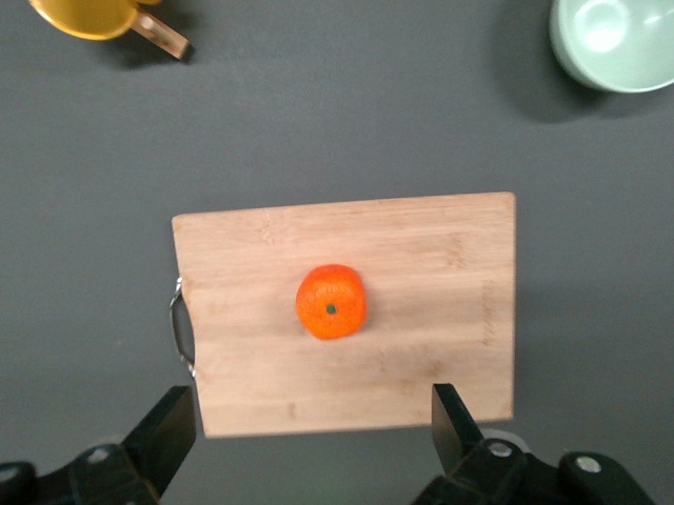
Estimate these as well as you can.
Q1. Is the list [the orange at pixel <331, 304>, the yellow cup] already sorted by image x from largest to smallest, with x growing rightward?
A1. yes

Q2. After a horizontal flip of the picture, which one should I tell a viewer is the leftmost, the yellow cup or the orange at pixel <331, 304>?
A2. the orange

Q3. In a top-bottom mirrored copy of this photo, which side shows the green bowl at pixel <614, 44>, left or right?
A3. right

